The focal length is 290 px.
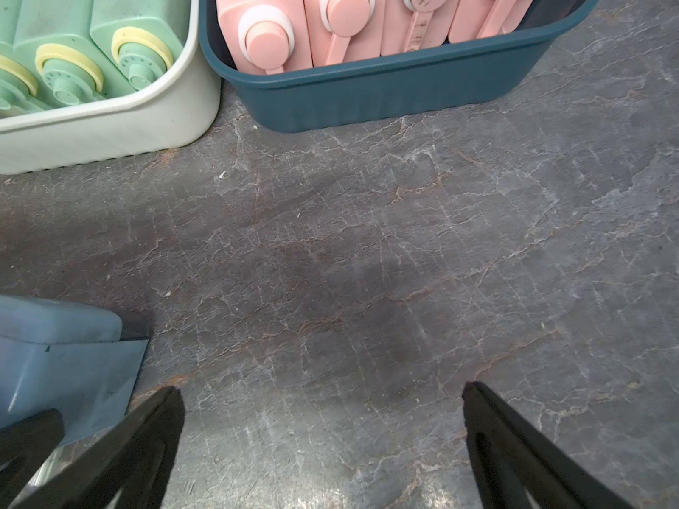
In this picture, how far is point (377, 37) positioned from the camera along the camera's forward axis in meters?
0.212

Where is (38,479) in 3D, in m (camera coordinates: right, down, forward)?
(-0.195, 0.136, 0.174)

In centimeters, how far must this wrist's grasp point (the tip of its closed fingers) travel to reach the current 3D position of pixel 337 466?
10.3

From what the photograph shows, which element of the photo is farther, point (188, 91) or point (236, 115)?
point (236, 115)

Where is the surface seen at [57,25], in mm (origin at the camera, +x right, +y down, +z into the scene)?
(-180, -136, 164)

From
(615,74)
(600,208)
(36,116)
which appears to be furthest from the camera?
(615,74)

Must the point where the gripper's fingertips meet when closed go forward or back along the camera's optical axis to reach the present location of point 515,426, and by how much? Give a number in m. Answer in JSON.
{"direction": "back", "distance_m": 0.021}

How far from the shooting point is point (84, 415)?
0.148 metres

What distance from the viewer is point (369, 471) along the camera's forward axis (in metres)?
0.172

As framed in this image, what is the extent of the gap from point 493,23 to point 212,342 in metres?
0.293

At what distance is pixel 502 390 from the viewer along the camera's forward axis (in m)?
0.180

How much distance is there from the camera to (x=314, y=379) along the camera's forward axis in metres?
0.185

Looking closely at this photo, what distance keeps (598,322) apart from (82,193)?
0.390m

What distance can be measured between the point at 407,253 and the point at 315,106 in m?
0.115

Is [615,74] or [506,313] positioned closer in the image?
[506,313]

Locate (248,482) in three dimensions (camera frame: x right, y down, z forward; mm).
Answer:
(-55, 128, 171)

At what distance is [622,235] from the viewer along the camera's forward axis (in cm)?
20.0

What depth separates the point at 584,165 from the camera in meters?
0.213

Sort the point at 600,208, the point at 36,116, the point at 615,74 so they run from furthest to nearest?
1. the point at 615,74
2. the point at 600,208
3. the point at 36,116

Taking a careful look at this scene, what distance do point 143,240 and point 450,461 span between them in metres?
0.252

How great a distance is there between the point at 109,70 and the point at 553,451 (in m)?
0.293

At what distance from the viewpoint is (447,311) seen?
192mm

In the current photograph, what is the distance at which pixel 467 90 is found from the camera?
0.675 ft

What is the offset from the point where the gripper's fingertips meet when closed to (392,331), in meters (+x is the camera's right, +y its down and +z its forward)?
(0.040, -0.001, 0.094)

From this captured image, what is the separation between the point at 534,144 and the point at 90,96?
1.063 feet

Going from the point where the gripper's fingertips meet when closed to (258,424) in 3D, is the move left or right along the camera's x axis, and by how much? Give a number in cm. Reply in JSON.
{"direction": "left", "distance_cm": 4.5}

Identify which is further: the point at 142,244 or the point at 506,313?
the point at 142,244
